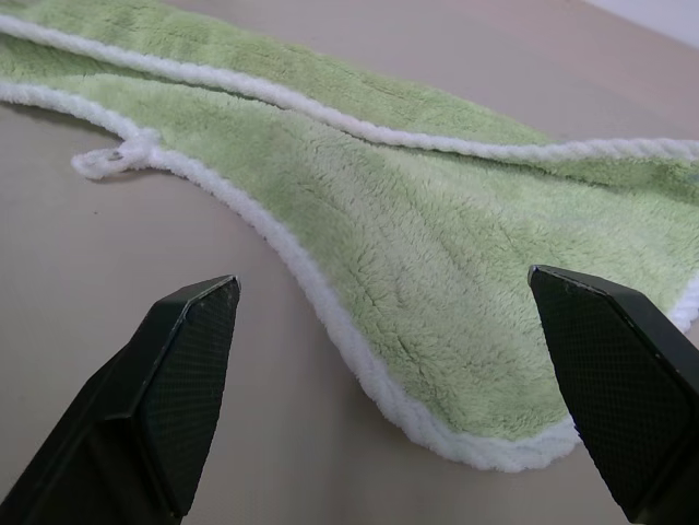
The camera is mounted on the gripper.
depth from camera for the spot at pixel <324, 497>
Round it. Around 11 centimetres
From where this photo was taken, how far away is the spot at pixel <671, 224>? Round it. Around 20 centimetres
In this photo, does the spot at pixel <350, 182> lie less than 30 centimetres from the point the shot was taken from? Yes
What's the distance from my viewpoint to the spot at pixel <579, 408>? Round it. Around 8 centimetres
What's the depth of the spot at pixel <679, 302> in this frame? Round it. Around 17 centimetres
